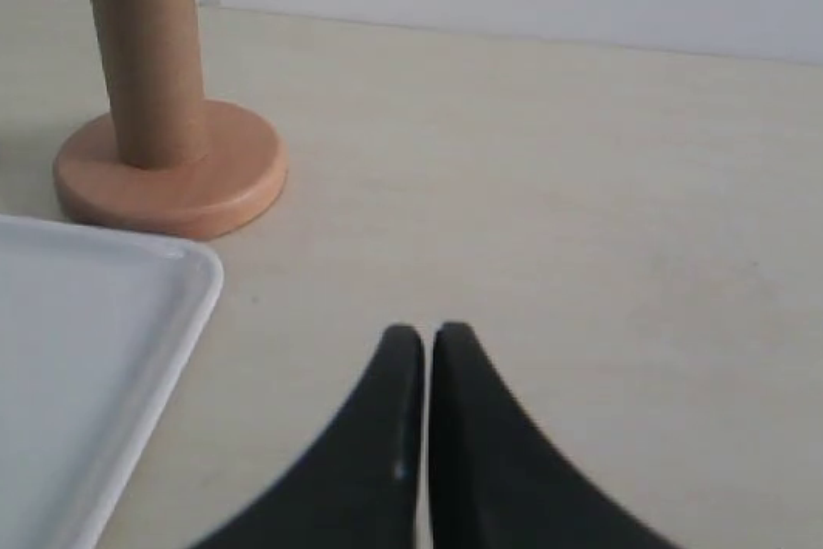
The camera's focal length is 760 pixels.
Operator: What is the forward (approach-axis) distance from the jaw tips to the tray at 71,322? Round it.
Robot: 0.21 m
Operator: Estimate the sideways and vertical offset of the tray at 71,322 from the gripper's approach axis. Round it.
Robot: left: 0.17 m, down: 0.12 m
